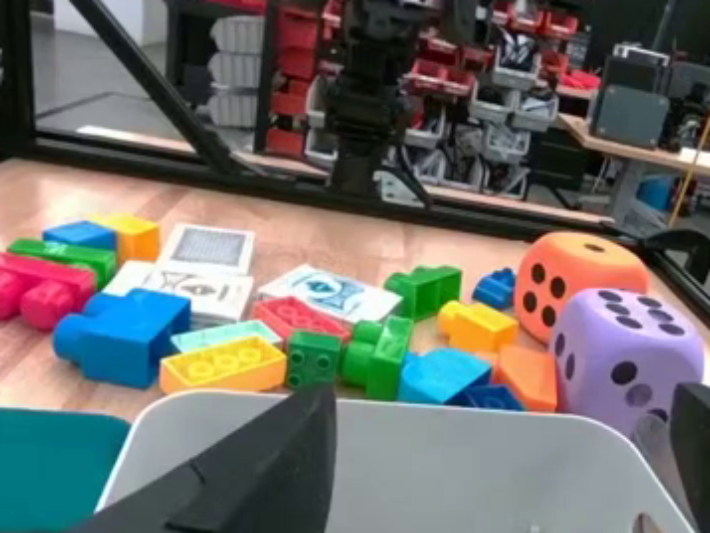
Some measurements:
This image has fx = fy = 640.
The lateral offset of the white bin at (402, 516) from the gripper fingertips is 3.0 cm to the left.
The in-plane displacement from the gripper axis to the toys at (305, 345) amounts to 9.5 cm to the left and 10.3 cm down.
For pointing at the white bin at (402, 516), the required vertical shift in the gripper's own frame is down.
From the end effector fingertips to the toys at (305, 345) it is 28.7 cm.
